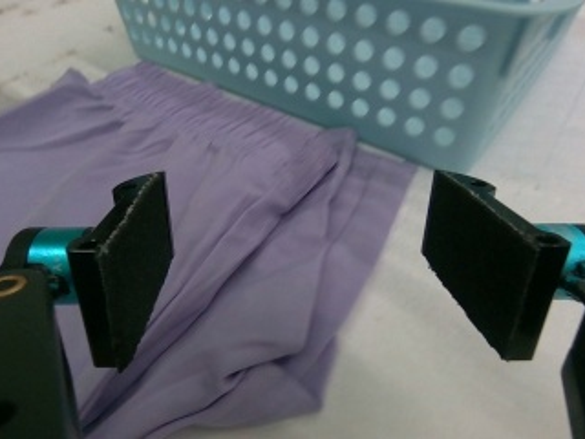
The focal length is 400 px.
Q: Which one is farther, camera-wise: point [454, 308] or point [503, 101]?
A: point [503, 101]
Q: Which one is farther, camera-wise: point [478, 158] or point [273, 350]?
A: point [478, 158]
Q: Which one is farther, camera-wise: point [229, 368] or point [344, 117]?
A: point [344, 117]
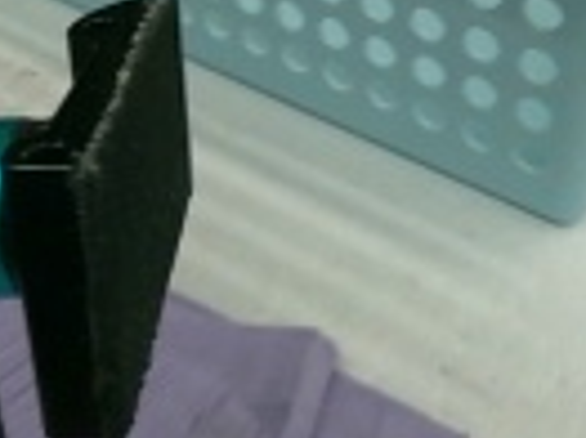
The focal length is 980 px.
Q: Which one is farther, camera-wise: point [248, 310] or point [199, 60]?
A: point [199, 60]
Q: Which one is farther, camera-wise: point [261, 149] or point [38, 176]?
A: point [261, 149]
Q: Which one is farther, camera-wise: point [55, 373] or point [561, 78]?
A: point [561, 78]
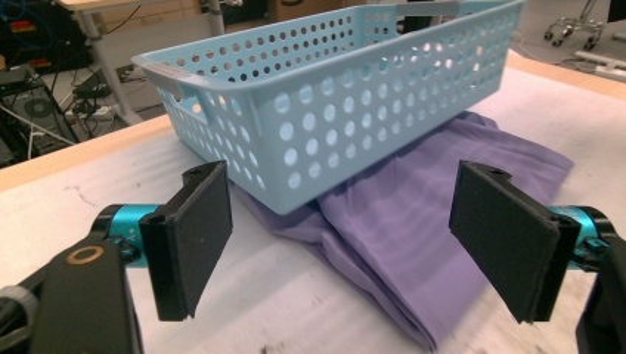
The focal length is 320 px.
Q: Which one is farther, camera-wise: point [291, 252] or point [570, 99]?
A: point [570, 99]
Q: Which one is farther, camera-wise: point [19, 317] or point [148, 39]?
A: point [148, 39]
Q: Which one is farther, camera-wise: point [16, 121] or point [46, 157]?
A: point [16, 121]
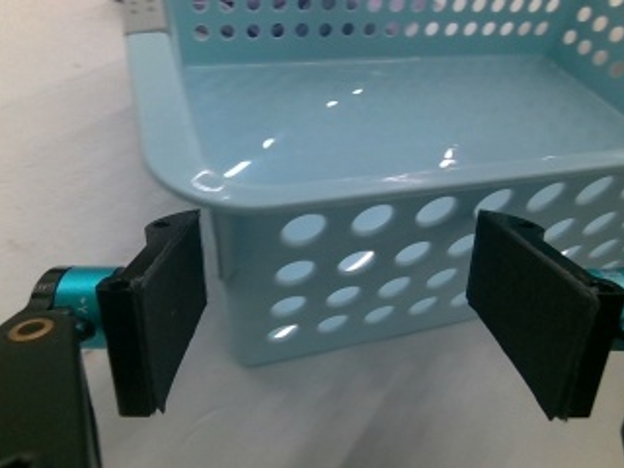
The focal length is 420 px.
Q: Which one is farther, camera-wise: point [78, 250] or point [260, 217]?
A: point [78, 250]
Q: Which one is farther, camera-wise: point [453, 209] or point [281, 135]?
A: point [281, 135]
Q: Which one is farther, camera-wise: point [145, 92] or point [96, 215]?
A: point [96, 215]
